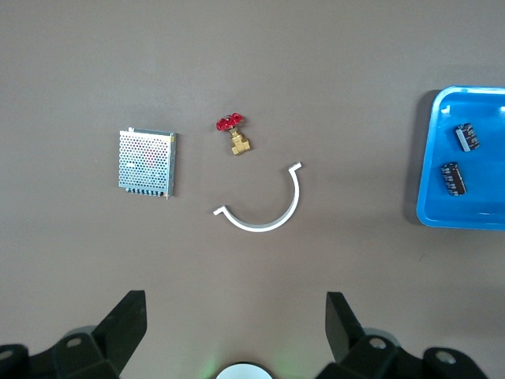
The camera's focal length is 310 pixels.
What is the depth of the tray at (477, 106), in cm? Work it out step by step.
Real span ≈ 26.6 cm
Edges: (460, 86), (460, 227)
Apparent span = 227 - 86 = 141 px
Distance from the camera = focal length · real span / apparent span = 310 · 26.6 / 141 = 58.5 cm
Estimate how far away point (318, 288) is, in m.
0.664
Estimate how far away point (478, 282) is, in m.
0.646
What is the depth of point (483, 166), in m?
0.596
